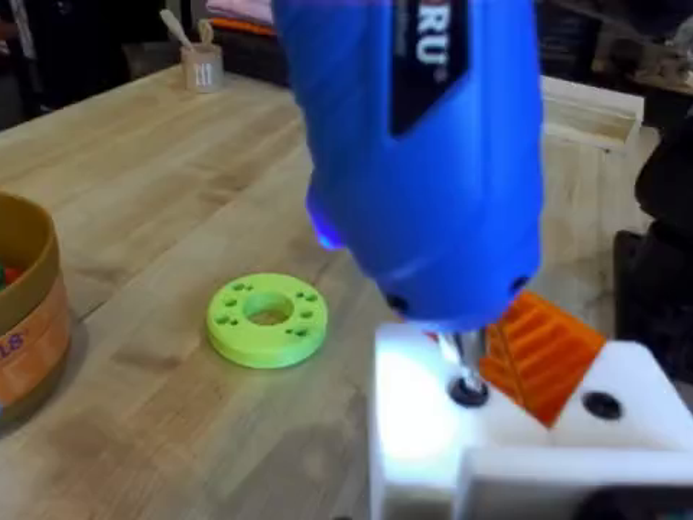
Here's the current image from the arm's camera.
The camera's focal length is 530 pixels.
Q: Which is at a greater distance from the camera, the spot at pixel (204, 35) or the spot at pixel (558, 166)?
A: The spot at pixel (204, 35) sits farther back.
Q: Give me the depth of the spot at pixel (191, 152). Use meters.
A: Roughly 0.630 m from the viewpoint.
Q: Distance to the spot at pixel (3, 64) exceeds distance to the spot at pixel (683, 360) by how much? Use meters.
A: 2.758 m behind.
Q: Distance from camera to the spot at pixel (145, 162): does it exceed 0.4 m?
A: Yes
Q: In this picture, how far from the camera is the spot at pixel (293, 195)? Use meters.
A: It's about 0.566 m away.
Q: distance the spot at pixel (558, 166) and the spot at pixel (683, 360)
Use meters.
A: Best guess: 0.370 m.
